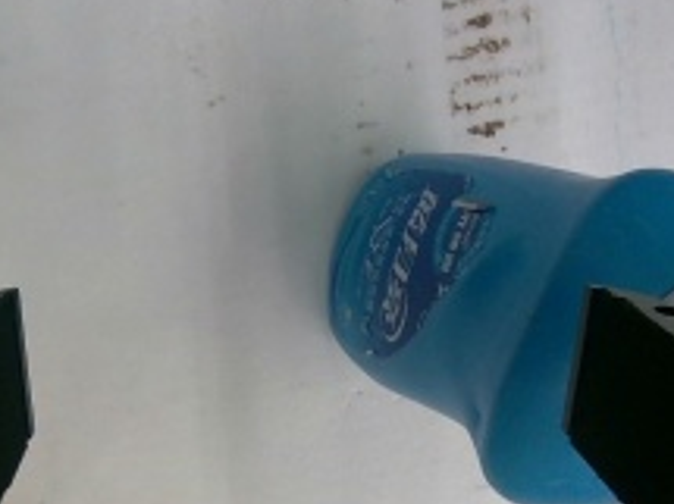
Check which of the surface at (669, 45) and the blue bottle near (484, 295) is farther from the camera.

surface at (669, 45)

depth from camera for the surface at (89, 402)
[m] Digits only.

0.283

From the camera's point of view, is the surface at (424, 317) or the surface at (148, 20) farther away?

surface at (148, 20)

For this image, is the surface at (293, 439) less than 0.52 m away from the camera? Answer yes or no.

Yes

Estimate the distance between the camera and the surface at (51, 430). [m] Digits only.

0.281

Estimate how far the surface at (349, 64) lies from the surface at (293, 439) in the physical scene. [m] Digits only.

0.168

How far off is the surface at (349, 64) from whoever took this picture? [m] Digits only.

0.295

